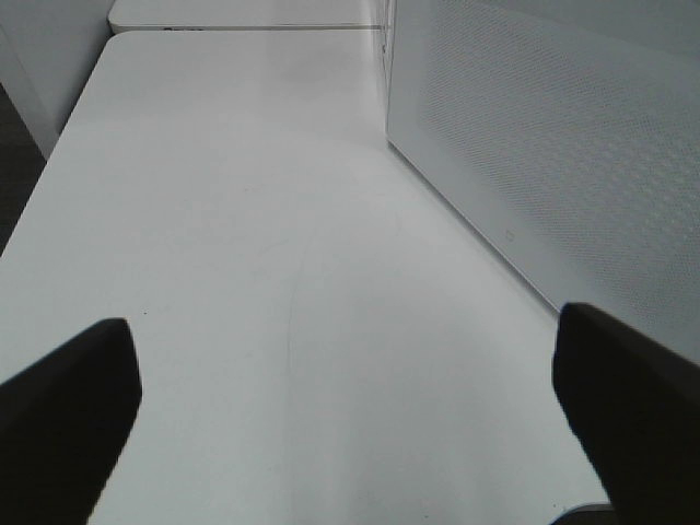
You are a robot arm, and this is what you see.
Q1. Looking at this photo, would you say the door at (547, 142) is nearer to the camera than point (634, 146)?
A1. Nope

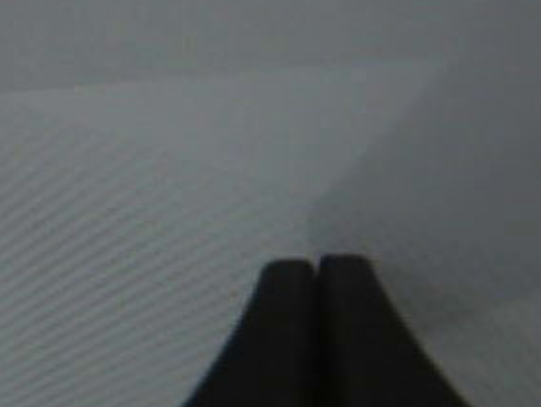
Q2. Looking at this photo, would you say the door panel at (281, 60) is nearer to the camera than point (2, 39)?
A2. Yep

